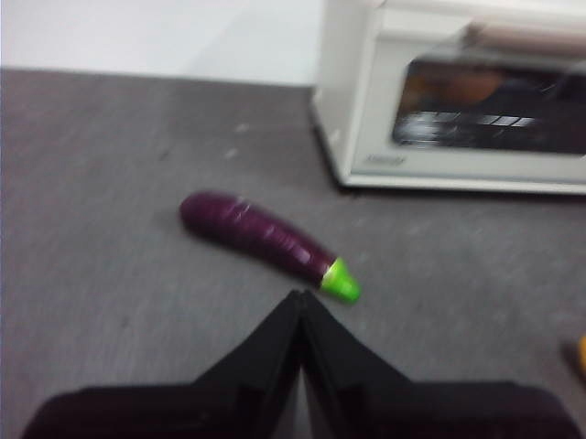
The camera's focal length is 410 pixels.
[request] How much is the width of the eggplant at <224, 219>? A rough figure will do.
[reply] Roughly 0.04m
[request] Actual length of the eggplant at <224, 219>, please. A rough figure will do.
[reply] Roughly 0.16m
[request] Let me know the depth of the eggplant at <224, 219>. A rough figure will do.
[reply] Roughly 0.34m
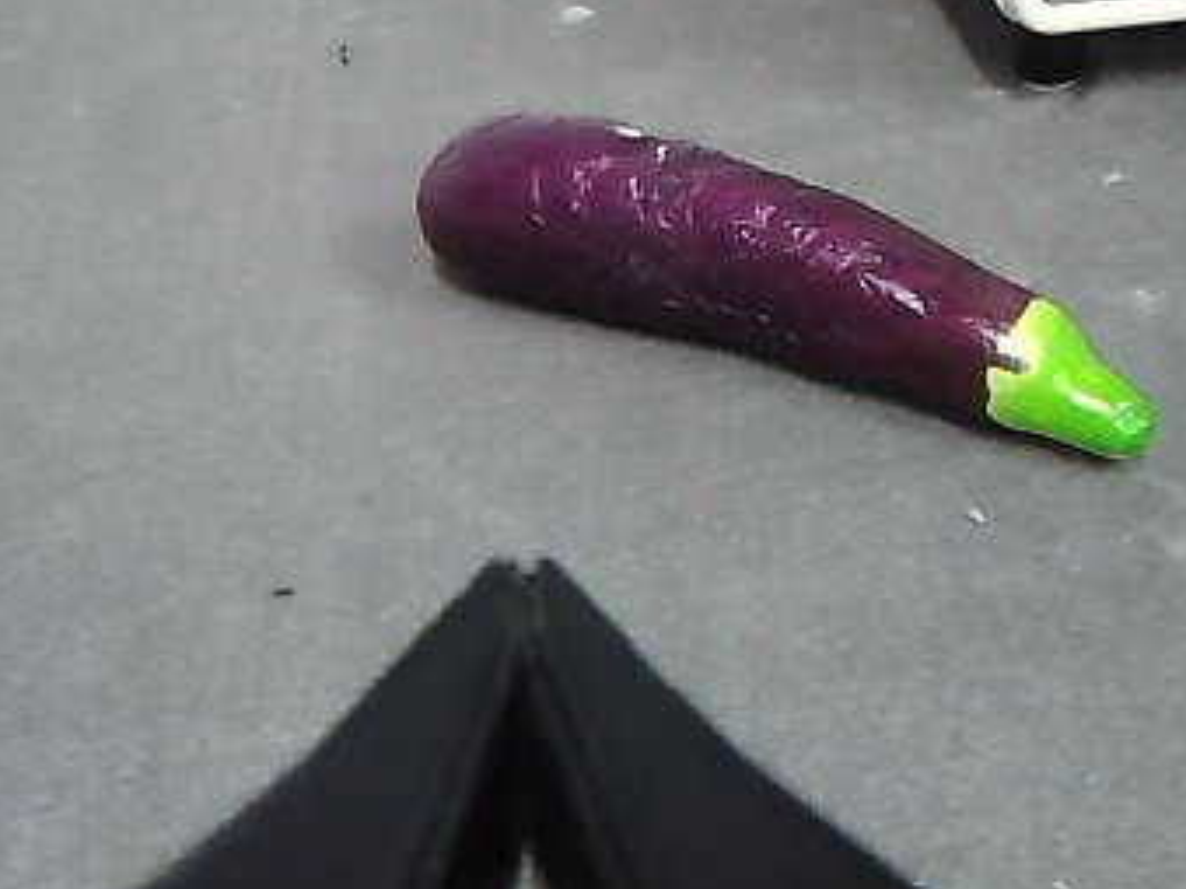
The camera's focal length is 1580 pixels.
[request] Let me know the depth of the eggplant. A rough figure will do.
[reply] Roughly 0.35m
